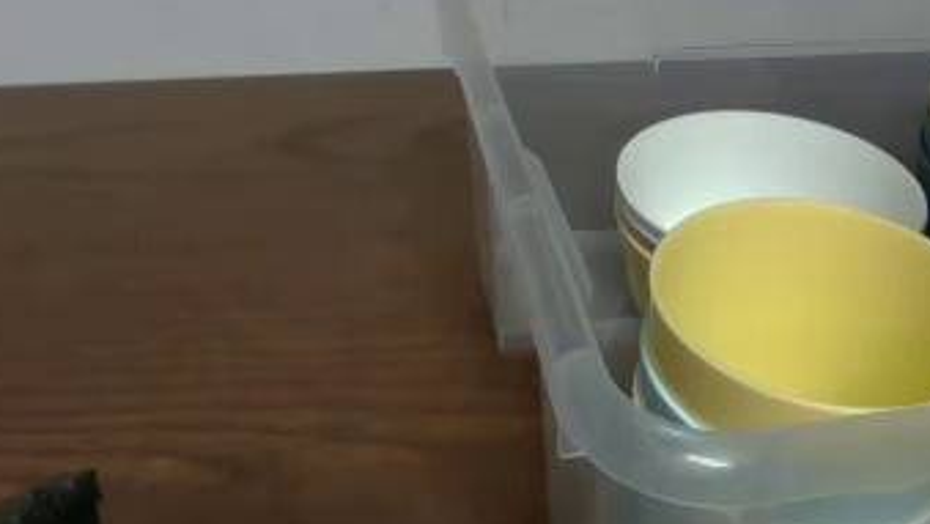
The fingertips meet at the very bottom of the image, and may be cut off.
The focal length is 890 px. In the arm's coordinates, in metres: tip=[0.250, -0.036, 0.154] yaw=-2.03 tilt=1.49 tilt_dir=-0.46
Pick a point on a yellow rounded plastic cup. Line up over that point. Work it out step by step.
Yellow rounded plastic cup: at (821, 319)
Going straight down, the gripper lands: below the image
Offset right in the image ≈ 0.082 m
Offset up in the image ≈ 0.113 m
Image right, in the arm's axes = (cos(yaw), sin(yaw)) = (cos(-2.03), sin(-2.03)) = (-0.443, -0.896)
Image up, in the arm's axes = (-sin(yaw), cos(yaw)) = (0.896, -0.443)
Move = offset right * image right + offset up * image up = 0.082 * (-0.443, -0.896) + 0.113 * (0.896, -0.443) = (0.065, -0.124) m
New position = tip + move = (0.250, -0.036) + (0.065, -0.124) = (0.315, -0.160) m
Length of the move = sqrt(0.065^2 + (-0.124)^2) = 0.140 m
Lined up already (within 0.02 m)? 0.140 >= 0.02, so no
